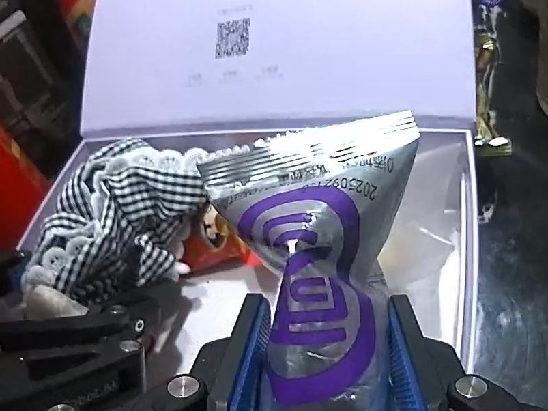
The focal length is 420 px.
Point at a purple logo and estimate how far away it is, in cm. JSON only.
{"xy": [317, 300], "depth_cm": 9.3}
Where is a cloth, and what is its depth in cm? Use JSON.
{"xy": [116, 233], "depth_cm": 16.2}
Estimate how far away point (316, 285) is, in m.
0.094
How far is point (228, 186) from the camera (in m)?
0.110
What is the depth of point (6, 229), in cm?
22.3
